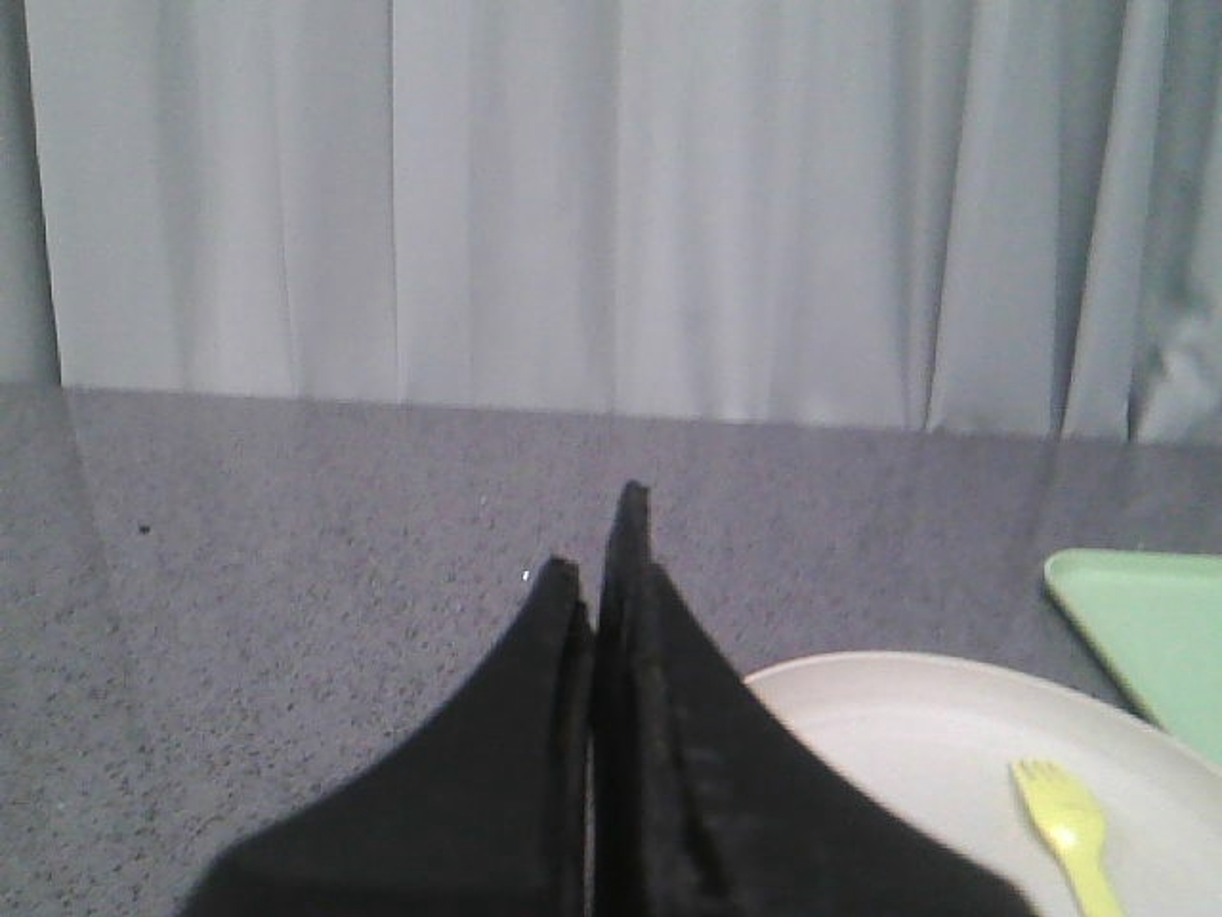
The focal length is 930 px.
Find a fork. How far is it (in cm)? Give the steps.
Location: (1070, 831)
Edges: (1050, 851), (1104, 819)
Span in pixels = sqrt((1104 - 1050)^2 + (851 - 819)^2) = 63 px
Physical span ≈ 2.5 cm
Depth = focal length * physical span / span in pixels = 930 * 2.5 / 63 = 36.9 cm
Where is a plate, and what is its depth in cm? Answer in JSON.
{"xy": [917, 747], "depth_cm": 39.3}
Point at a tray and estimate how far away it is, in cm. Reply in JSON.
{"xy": [1146, 640], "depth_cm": 48.5}
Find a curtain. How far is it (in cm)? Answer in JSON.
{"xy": [575, 191], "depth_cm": 72.7}
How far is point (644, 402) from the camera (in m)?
0.78
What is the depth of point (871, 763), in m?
0.38
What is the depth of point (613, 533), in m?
0.13
